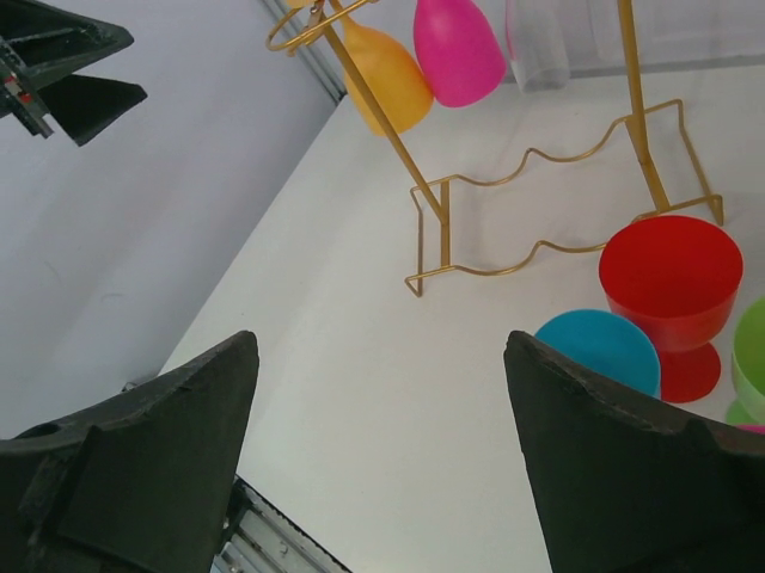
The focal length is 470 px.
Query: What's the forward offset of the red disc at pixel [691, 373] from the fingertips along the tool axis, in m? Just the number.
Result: 0.116
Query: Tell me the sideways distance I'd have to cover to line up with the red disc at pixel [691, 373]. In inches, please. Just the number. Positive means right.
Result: 10.8
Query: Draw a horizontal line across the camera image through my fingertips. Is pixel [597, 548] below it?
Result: yes
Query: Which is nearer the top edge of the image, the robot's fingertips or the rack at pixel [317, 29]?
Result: the rack at pixel [317, 29]
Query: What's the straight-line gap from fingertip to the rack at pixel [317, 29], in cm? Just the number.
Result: 32.8
